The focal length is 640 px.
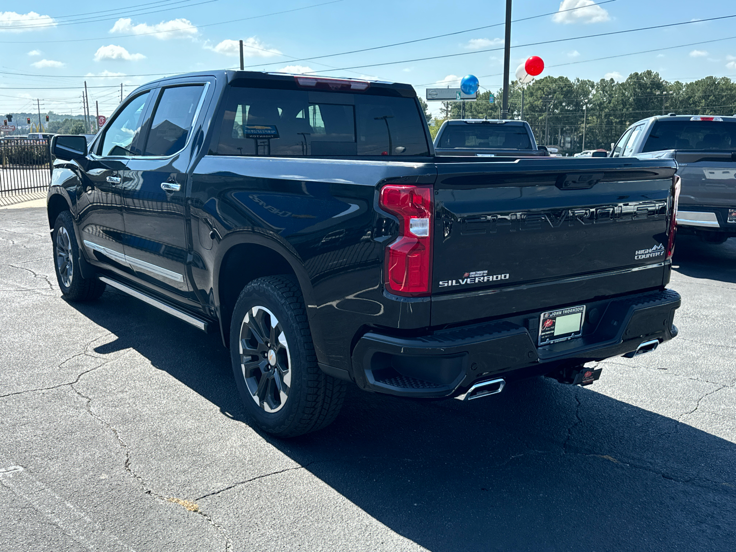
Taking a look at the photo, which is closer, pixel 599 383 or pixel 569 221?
pixel 569 221

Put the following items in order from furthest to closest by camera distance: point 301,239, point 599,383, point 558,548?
1. point 599,383
2. point 301,239
3. point 558,548

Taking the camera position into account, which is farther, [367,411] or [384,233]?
[367,411]

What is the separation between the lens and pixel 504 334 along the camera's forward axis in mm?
2869

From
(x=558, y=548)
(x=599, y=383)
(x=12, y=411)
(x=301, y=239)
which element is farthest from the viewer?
(x=599, y=383)

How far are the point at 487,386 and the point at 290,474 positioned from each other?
1.09 m

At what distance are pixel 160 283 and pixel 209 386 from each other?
2.82 feet

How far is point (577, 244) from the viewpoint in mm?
3156

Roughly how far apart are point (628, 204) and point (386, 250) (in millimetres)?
1433

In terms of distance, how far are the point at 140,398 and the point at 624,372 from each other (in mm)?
3436

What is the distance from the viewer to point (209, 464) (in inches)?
129

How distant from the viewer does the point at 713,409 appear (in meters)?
4.10

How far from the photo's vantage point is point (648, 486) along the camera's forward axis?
315cm

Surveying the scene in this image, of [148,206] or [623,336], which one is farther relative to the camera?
[148,206]

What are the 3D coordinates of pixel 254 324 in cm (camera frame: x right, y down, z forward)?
(-64, 28, 364)

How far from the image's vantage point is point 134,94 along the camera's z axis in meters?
5.14

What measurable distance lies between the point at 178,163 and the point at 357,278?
1.94 metres

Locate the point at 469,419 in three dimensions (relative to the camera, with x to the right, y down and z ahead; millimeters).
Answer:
(617, 875, 3920)

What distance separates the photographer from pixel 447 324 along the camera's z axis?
9.22 feet

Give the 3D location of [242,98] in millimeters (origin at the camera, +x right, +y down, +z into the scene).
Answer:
(-819, -1157, 4191)

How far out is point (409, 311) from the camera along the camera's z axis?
2.71 metres

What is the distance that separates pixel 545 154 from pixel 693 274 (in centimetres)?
314

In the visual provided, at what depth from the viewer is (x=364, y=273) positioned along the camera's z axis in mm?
2822
